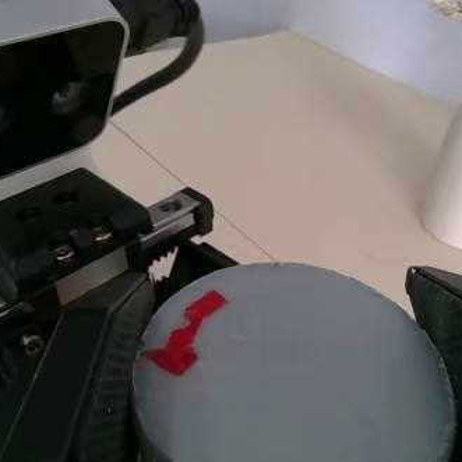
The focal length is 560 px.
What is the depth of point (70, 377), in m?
0.067
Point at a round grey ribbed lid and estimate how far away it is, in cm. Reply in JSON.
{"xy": [291, 399], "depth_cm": 7.8}
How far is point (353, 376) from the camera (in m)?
0.082
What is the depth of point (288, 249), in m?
0.437
